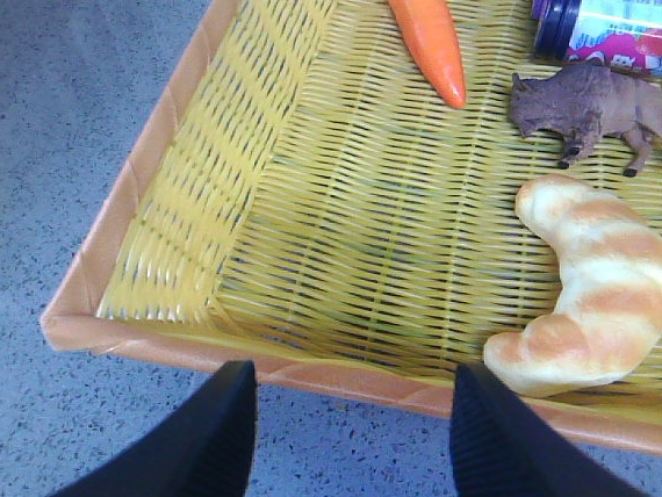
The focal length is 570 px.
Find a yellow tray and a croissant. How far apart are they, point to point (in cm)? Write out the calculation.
Yellow tray: at (308, 220), depth ≈ 29.9 cm
Croissant: at (607, 319), depth ≈ 23.8 cm
Offset across the image ≈ 13.7 cm
Depth offset = 29.9 - 23.8 = 6.1 cm
Straight-line distance = sqrt(offset across the image^2 + depth offset^2) = sqrt(13.7^2 + 6.1^2) = 15.0 cm
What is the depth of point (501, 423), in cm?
8.9
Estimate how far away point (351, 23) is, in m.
0.365
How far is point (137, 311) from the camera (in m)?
0.223
